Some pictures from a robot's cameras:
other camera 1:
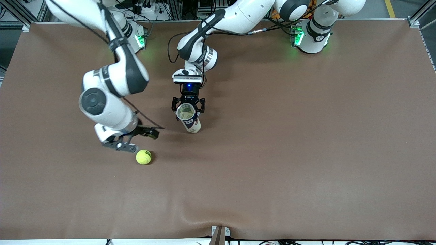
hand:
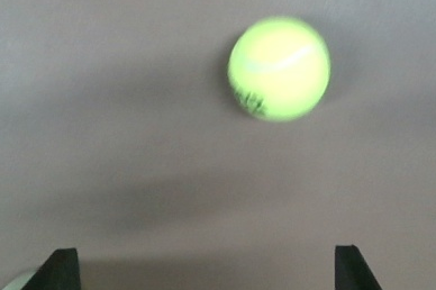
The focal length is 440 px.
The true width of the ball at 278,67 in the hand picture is 2.7 inches.
